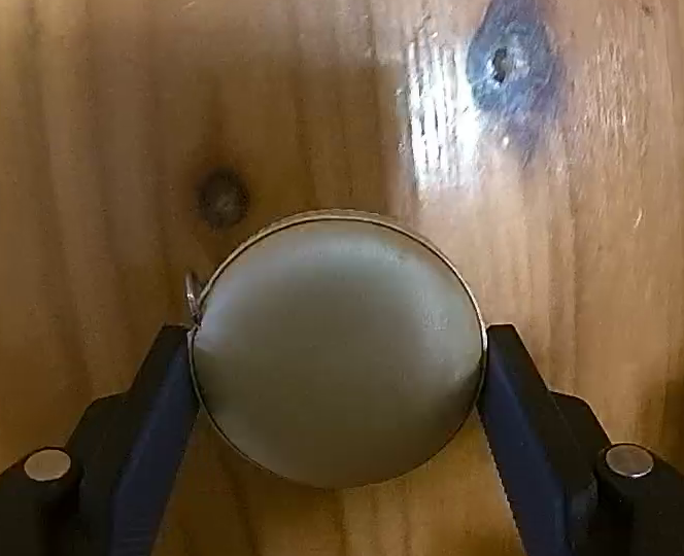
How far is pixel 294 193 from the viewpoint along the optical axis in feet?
0.440

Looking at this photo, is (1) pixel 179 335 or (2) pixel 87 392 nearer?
(1) pixel 179 335

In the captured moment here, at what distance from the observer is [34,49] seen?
122 mm

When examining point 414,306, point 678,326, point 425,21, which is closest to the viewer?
point 414,306

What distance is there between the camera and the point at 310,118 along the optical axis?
0.131 meters

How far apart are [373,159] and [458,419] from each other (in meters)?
0.058

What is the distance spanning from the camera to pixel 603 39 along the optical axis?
0.428 feet

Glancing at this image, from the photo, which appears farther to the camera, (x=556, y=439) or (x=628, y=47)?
(x=628, y=47)

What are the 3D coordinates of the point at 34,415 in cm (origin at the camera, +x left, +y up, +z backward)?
(7.6, -3.7, -14.3)

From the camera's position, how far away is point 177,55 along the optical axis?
125 millimetres

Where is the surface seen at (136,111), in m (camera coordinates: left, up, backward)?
(0.044, 0.035, -0.128)

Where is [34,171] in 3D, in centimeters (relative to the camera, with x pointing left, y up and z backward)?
(6.9, 2.2, -12.9)

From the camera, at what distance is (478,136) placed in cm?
13.4

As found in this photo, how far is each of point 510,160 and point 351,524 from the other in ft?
0.323

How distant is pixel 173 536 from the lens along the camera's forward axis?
154 millimetres

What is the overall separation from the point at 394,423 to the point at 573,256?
6.3 cm

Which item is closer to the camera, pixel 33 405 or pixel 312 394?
pixel 312 394

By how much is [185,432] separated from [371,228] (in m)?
0.049

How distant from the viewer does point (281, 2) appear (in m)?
0.124

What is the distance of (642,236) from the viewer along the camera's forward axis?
142 mm

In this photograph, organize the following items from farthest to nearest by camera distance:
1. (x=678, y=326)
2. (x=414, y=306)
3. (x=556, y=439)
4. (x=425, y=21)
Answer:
(x=678, y=326) > (x=425, y=21) > (x=414, y=306) > (x=556, y=439)
